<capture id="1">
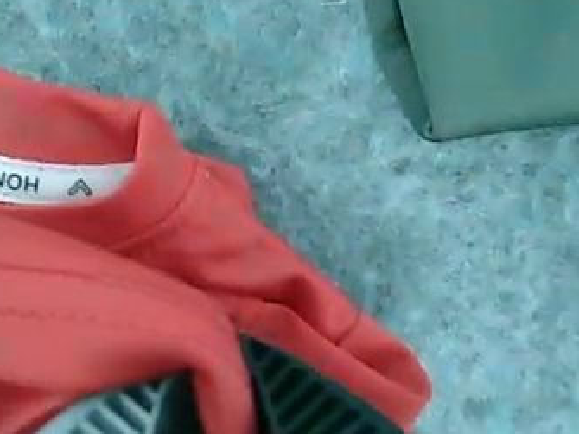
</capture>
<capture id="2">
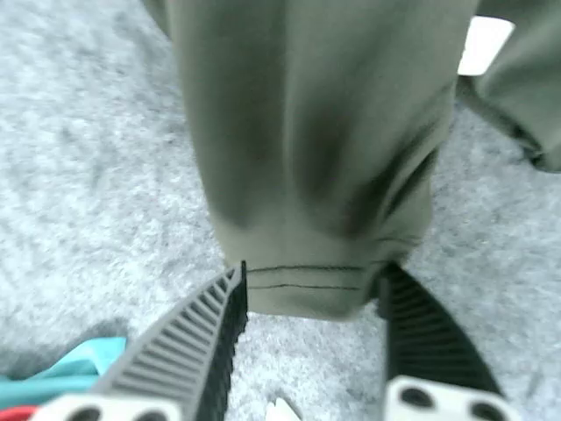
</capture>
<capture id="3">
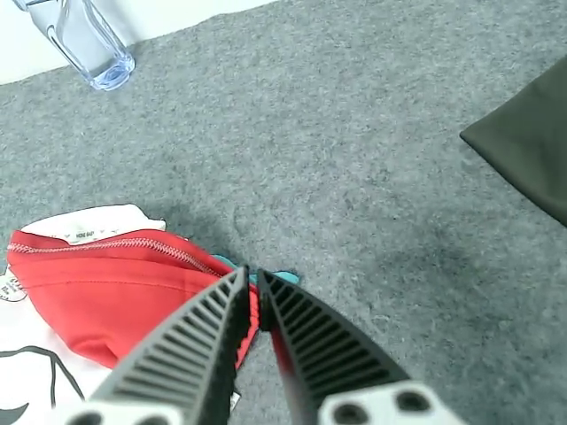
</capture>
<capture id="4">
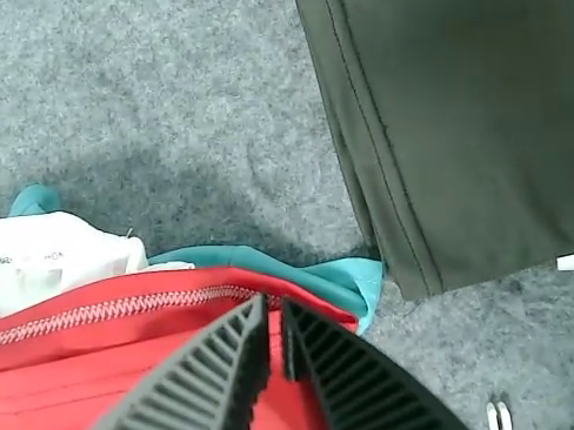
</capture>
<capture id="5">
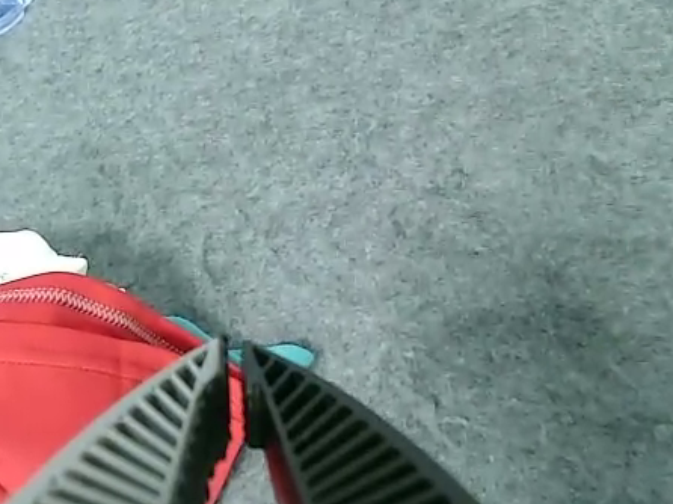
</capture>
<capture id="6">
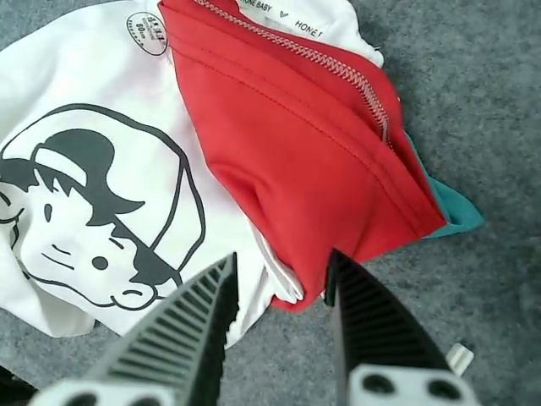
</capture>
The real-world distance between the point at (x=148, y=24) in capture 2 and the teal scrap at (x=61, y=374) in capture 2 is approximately 16.5 cm.
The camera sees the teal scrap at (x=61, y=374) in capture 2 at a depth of 19.1 cm.
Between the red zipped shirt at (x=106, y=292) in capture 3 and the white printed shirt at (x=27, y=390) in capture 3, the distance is 8.0 cm.
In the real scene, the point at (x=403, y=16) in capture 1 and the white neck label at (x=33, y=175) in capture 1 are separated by 10.1 cm, point to point.
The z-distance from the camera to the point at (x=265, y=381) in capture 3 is 30.5 cm.
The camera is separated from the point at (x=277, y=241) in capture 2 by 16.1 cm.
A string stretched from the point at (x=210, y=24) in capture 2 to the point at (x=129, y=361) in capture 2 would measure 10.7 cm.
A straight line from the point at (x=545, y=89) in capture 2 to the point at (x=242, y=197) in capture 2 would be 11.3 cm long.
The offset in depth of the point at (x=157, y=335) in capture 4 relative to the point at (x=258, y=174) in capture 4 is -6.2 cm.
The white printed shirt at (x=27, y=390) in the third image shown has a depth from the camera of 26.3 cm.
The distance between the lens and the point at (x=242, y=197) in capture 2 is 15.7 cm.
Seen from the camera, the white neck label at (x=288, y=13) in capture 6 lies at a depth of 22.7 cm.
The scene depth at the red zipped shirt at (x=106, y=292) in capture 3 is 27.0 cm.
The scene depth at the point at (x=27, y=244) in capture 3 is 29.9 cm.
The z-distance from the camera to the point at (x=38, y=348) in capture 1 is 10.7 cm.
